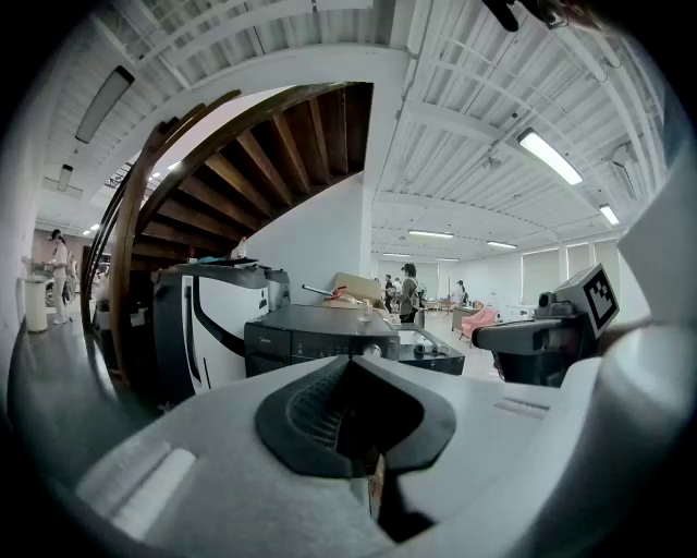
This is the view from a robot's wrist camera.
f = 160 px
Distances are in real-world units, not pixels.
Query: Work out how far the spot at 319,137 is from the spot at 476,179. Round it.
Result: approx 8 ft
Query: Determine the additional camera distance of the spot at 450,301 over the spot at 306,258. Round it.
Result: The spot at 450,301 is 10 ft farther back.
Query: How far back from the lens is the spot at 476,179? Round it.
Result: Its depth is about 6 ft.
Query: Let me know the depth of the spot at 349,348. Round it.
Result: About 2 ft.
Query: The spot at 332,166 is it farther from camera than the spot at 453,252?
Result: No
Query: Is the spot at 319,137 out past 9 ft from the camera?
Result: No
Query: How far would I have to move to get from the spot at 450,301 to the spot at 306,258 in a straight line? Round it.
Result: That's roughly 17 ft.
